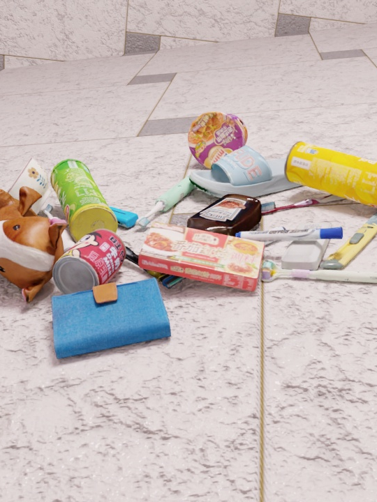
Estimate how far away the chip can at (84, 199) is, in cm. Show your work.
Edges: (67, 159), (94, 230)
True span across the line of sight ≈ 12.4 cm
Span in the image = √((94 − 67)² + (230 − 159)²) = 76 px
Focal length ≈ 640 px
Depth = focal length × true span ÷ span in the image = 640 × 12.4 ÷ 76 = 104.4 cm
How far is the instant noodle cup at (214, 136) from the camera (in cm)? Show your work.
Edges: (190, 151), (240, 119)
True span across the line of sight ≈ 11.8 cm
Span in the image = √((240 − 190)² + (151 − 119)²) = 59 px
Depth = focal length × true span ÷ span in the image = 640 × 11.8 ÷ 59 = 128.0 cm
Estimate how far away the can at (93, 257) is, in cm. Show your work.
Edges: (58, 289), (120, 238)
True span across the line of sight ≈ 10.6 cm
Span in the image = √((120 − 58)² + (289 − 238)²) = 80 px
Depth = focal length × true span ÷ span in the image = 640 × 10.6 ÷ 80 = 84.8 cm
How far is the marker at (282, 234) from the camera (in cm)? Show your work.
Edges: (236, 236), (342, 232)
True span across the line of sight ≈ 14.3 cm
Span in the image = √((342 − 236)² + (236 − 232)²) = 106 px
Depth = focal length × true span ÷ span in the image = 640 × 14.3 ÷ 106 = 86.3 cm
